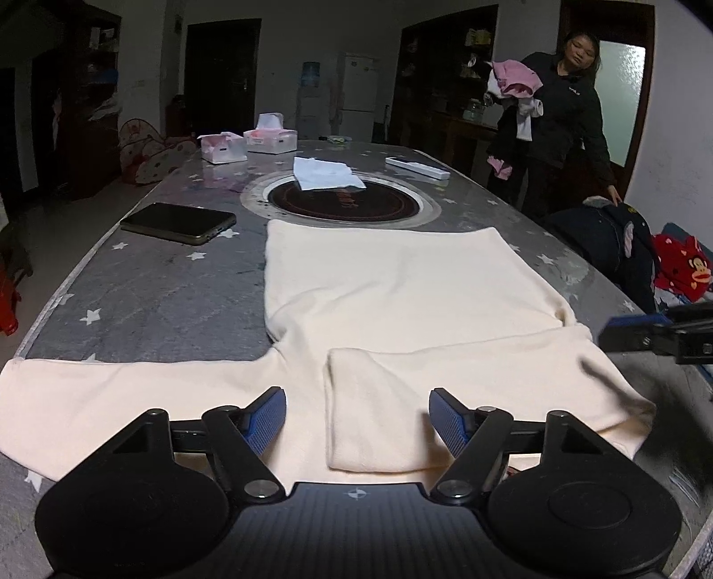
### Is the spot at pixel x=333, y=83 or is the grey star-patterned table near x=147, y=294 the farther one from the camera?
the spot at pixel x=333, y=83

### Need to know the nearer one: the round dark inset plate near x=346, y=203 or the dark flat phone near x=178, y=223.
the dark flat phone

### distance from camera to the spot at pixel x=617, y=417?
16.9 cm

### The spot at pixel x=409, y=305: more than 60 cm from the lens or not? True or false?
false

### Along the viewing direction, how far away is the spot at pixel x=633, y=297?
95.5 cm

